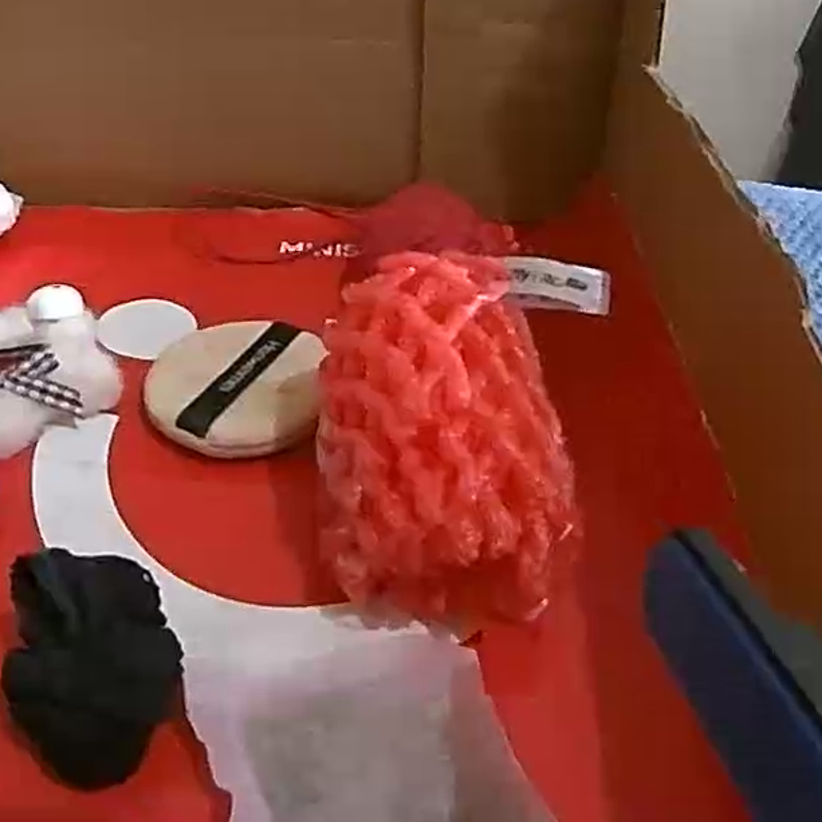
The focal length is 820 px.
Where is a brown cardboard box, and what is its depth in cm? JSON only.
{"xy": [298, 20], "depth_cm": 27.0}
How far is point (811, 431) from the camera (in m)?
0.122
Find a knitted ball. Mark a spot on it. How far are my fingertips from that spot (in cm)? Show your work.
Where the fingertips would meet: pixel (310, 527), depth ~ 12.9 cm
Knitted ball: pixel (439, 432), depth ~ 14.8 cm
Forward = object depth - fingertip depth = 14.8 - 12.9 = 1.9 cm
Right of the fingertips ~ 2.4 cm
Down from the fingertips ~ -1.2 cm
Straight-line distance = sqrt(forward**2 + right**2 + down**2) = sqrt(1.9**2 + 2.4**2 + (-1.2)**2) = 3.3 cm
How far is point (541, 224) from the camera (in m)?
0.295
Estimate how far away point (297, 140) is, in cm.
29.5
